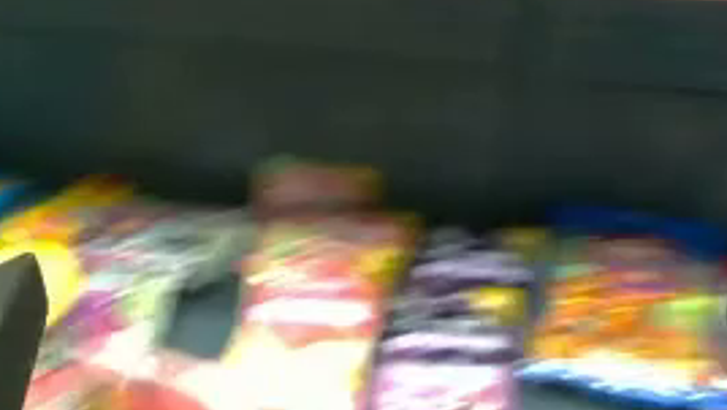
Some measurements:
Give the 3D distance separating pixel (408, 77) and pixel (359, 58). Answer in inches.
1.9

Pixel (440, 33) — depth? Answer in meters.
0.818

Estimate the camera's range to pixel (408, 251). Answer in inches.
33.2

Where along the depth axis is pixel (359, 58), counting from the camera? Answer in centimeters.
84.9

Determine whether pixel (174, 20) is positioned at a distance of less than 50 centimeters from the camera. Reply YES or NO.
NO

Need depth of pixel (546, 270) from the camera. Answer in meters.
0.815

